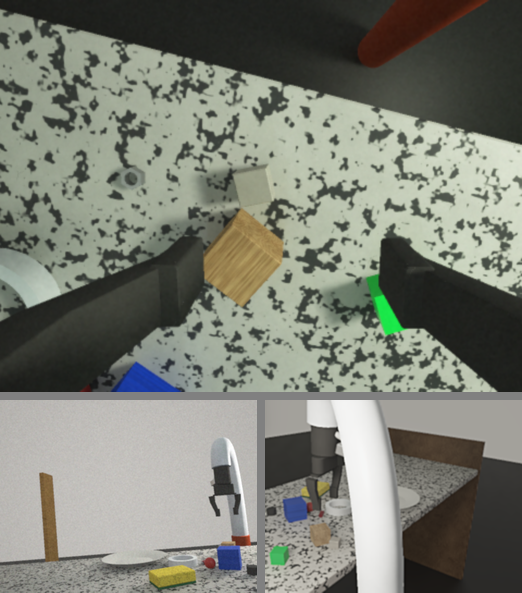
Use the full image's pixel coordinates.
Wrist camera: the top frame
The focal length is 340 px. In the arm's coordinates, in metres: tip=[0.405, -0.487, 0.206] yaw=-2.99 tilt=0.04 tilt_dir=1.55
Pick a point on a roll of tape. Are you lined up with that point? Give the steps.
Roll of tape: pixel (2, 267)
Where the gripper would land: (293, 189)
Gap right in the picture ≈ -0.235 m
Gap up in the picture ≈ -0.061 m
Picture right, in the arm's axes = (cos(yaw), sin(yaw)) = (cos(-2.99), sin(-2.99)) = (-0.989, -0.151)
Picture up, in the arm's axes = (-sin(yaw), cos(yaw)) = (0.151, -0.989)
Move = gap right * picture right + gap up * picture up = -0.235 * (-0.989, -0.151) + (-0.061) * (0.151, -0.989) = (0.223, 0.096) m
Target = tip + move = (0.405, -0.487) + (0.223, 0.096) = (0.628, -0.391) m
Distance to move = sqrt(0.223^2 + 0.096^2) = 0.243 m
Lined up (within 0.02 m)? 0.243 >= 0.02, so no
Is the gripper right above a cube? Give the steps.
Cube: pixel (253, 185)
Where the gripper would land: (293, 189)
Gap right in the picture ≈ -0.030 m
Gap up in the picture ≈ 0.009 m
Picture right, in the arm's axes = (cos(yaw), sin(yaw)) = (cos(-2.99), sin(-2.99)) = (-0.989, -0.151)
Picture up, in the arm's axes = (-sin(yaw), cos(yaw)) = (0.151, -0.989)
Move = gap right * picture right + gap up * picture up = -0.030 * (-0.989, -0.151) + 0.009 * (0.151, -0.989) = (0.031, -0.004) m
Target = tip + move = (0.405, -0.487) + (0.031, -0.004) = (0.436, -0.491) m
Distance to move = sqrt(0.031^2 + (-0.004)^2) = 0.031 m
Lined up (within 0.02 m)? 0.031 >= 0.02, so no
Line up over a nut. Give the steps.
Nut: pixel (128, 182)
Where the gripper would land: (293, 189)
Gap right in the picture ≈ -0.136 m
Gap up in the picture ≈ 0.007 m
Picture right, in the arm's axes = (cos(yaw), sin(yaw)) = (cos(-2.99), sin(-2.99)) = (-0.989, -0.151)
Picture up, in the arm's axes = (-sin(yaw), cos(yaw)) = (0.151, -0.989)
Move = gap right * picture right + gap up * picture up = -0.136 * (-0.989, -0.151) + 0.007 * (0.151, -0.989) = (0.136, 0.014) m
Target = tip + move = (0.405, -0.487) + (0.136, 0.014) = (0.541, -0.473) m
Distance to move = sqrt(0.136^2 + 0.014^2) = 0.137 m
Already lined up (within 0.02 m)? 0.137 >= 0.02, so no
